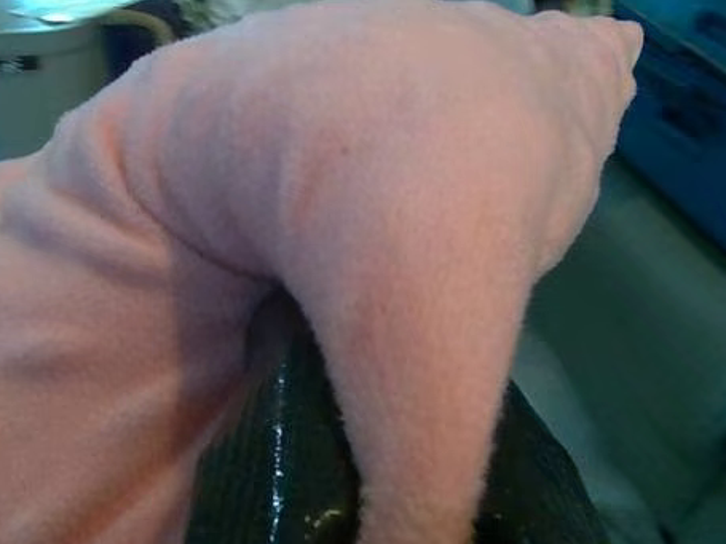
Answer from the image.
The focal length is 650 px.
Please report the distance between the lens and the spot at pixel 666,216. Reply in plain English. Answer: Along the camera's viewing axis, the spot at pixel 666,216 is 99.0 cm out.
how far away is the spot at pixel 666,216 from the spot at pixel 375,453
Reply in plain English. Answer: The spot at pixel 375,453 and the spot at pixel 666,216 sit about 103.2 cm from each other.
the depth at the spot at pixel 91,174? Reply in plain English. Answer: From the lens, the spot at pixel 91,174 is about 10.4 cm away.
